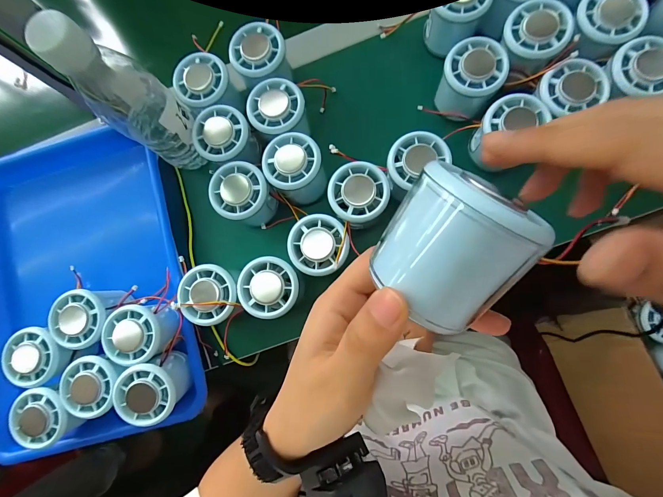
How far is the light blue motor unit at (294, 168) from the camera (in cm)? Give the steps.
Edge pixels: (295, 132), (296, 204)
True span ≈ 7.5 cm
Span in the image = √((296 - 295)² + (204 - 132)²) = 72 px
Focal length ≈ 310 px
Depth = focal length · true span / span in the image = 310 · 7.5 / 72 = 32.3 cm
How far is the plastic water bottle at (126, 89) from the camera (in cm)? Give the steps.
Edge pixels: (26, 24), (206, 163)
True span ≈ 20.9 cm
Span in the image = √((206 - 26)² + (163 - 24)²) = 227 px
Depth = focal length · true span / span in the image = 310 · 20.9 / 227 = 28.5 cm
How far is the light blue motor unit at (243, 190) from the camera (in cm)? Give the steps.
Edge pixels: (209, 201), (277, 201)
True span ≈ 7.2 cm
Span in the image = 277 - 209 = 68 px
Depth = focal length · true span / span in the image = 310 · 7.2 / 68 = 32.8 cm
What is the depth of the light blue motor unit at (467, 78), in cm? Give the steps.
Edge pixels: (498, 42), (448, 117)
True span ≈ 9.1 cm
Span in the image = √((498 - 448)² + (117 - 42)²) = 90 px
Depth = focal length · true span / span in the image = 310 · 9.1 / 90 = 31.3 cm
